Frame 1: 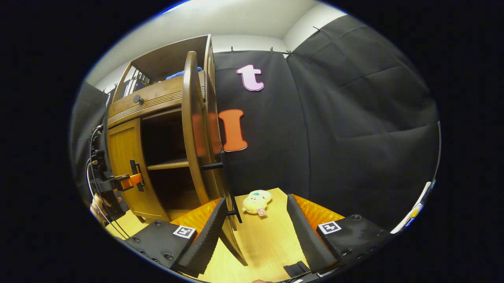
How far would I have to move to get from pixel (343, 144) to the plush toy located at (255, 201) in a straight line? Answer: 66.4 cm
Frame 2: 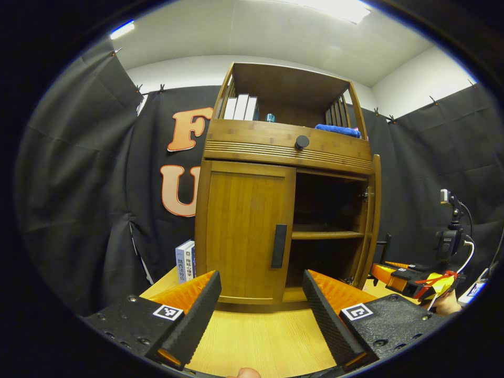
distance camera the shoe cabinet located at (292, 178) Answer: 47.6 cm
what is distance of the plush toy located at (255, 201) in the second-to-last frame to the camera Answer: 61.6 cm
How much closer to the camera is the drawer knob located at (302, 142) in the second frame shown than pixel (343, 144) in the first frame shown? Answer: 21.3 cm
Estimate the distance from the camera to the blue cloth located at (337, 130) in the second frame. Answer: 52.4 cm
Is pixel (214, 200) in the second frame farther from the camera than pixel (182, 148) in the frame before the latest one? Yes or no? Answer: No
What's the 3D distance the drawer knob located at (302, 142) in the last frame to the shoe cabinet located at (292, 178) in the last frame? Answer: 12.6 cm
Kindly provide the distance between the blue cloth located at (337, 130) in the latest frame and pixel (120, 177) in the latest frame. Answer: 113.5 cm
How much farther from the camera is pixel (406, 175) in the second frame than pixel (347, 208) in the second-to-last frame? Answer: 27.3 cm
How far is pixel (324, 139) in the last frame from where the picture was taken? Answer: 48.9 cm
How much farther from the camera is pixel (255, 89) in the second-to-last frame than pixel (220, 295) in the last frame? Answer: 48.6 cm
